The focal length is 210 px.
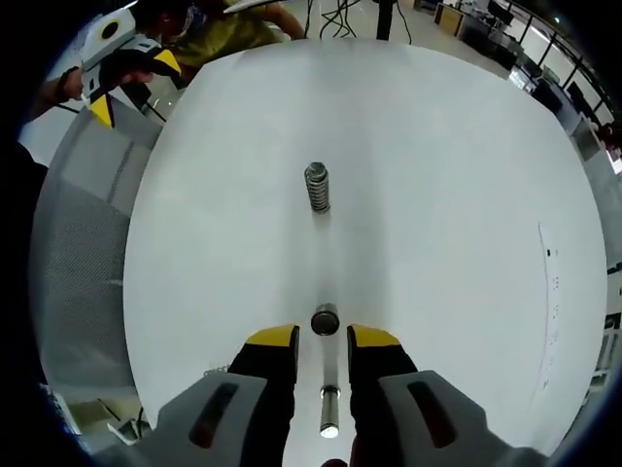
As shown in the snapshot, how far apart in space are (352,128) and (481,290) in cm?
21.8

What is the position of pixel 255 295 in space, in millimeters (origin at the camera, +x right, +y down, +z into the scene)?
(-55, 48, 164)

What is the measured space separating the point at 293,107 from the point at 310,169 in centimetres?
15.4

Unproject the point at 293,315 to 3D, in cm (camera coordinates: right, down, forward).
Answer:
(-2.1, 6.3, 15.8)

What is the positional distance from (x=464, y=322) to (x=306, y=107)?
29.2cm

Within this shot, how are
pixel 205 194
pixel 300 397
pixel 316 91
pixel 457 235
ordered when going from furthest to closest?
pixel 316 91, pixel 205 194, pixel 457 235, pixel 300 397

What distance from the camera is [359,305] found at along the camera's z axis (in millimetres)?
158

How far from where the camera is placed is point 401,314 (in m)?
0.153

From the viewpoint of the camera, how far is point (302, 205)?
18.2 centimetres

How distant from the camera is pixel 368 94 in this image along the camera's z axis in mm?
221

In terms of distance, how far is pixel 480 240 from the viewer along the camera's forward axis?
0.164 metres

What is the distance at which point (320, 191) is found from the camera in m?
0.141

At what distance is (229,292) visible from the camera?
0.165m

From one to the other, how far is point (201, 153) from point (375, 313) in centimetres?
26.0

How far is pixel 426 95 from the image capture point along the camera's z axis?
22.1 centimetres

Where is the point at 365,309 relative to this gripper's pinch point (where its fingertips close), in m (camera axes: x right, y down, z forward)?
(0.033, -0.004, 0.031)

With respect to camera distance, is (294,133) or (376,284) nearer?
(376,284)

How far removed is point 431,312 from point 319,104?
0.259 meters

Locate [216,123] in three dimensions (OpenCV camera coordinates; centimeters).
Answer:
(-14.1, -15.6, 22.3)

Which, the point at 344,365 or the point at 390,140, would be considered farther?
the point at 390,140

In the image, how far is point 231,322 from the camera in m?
0.158

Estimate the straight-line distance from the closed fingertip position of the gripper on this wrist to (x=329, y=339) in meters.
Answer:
0.033

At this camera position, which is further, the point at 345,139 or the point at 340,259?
the point at 345,139

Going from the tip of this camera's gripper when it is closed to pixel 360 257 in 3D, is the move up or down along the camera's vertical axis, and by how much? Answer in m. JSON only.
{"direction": "up", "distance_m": 0.046}

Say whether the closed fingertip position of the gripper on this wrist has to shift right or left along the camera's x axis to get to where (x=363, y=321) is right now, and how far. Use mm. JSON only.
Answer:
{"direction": "right", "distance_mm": 32}

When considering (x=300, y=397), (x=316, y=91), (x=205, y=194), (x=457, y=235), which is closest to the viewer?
(x=300, y=397)

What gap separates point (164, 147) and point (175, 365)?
29.4cm
